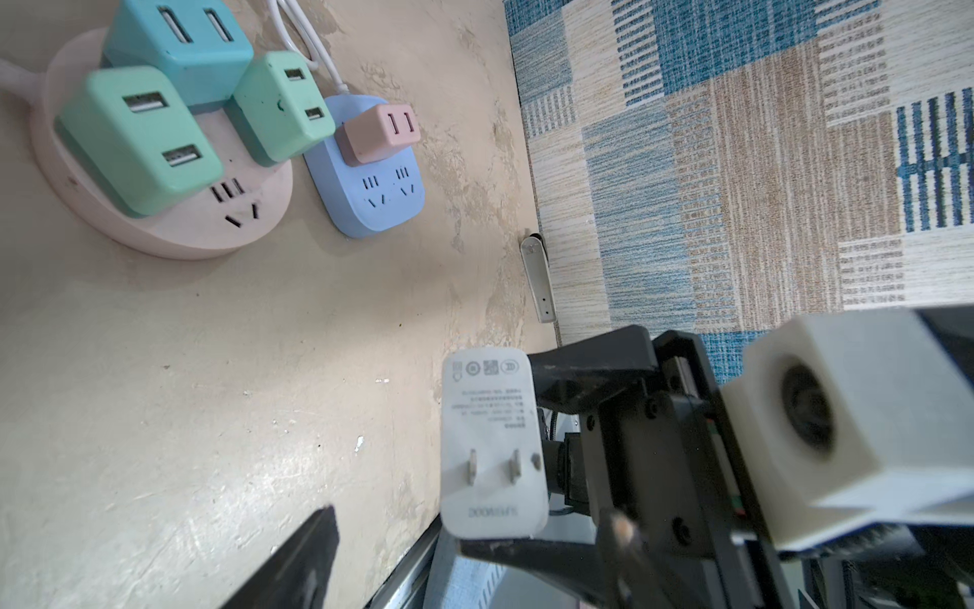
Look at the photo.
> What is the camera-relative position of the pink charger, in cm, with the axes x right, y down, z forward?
(-5.7, -9.9, 22.4)
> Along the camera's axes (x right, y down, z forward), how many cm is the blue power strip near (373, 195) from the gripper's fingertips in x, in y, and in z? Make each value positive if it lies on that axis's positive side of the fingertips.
(-7.4, -12.4, 17.6)
